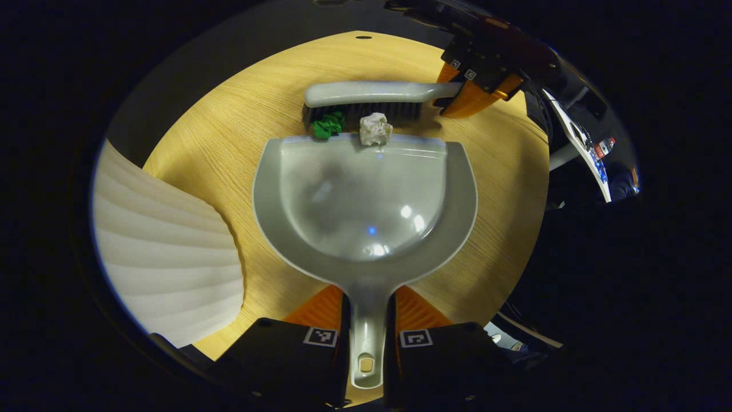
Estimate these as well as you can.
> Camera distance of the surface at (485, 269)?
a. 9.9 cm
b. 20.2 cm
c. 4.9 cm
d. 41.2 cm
b
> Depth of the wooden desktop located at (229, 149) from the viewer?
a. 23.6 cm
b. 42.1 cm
a
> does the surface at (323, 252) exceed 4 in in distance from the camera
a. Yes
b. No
a
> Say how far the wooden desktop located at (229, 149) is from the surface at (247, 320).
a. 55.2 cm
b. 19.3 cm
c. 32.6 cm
c
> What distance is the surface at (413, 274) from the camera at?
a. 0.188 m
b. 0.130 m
b
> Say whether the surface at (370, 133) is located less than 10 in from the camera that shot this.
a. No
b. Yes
b
